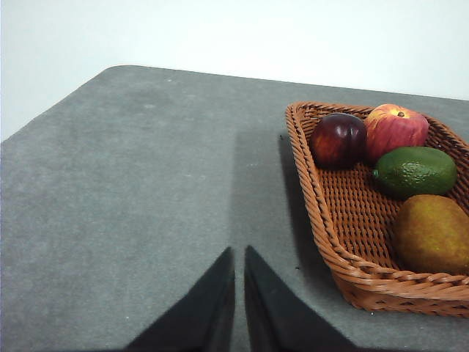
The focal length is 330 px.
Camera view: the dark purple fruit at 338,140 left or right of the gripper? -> right
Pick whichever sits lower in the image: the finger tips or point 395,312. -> Point 395,312
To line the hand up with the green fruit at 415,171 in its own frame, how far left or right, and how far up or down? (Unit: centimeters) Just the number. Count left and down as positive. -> -16.9, 3.7
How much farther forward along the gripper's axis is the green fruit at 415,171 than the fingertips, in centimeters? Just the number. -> 20.0
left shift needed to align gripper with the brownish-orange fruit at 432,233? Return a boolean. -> False
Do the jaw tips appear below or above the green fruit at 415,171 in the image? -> Below
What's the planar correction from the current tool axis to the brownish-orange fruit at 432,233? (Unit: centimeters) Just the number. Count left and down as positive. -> -13.8, 5.2
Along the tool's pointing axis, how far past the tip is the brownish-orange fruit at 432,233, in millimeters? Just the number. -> 107
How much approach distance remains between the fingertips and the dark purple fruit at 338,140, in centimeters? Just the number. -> 24.8
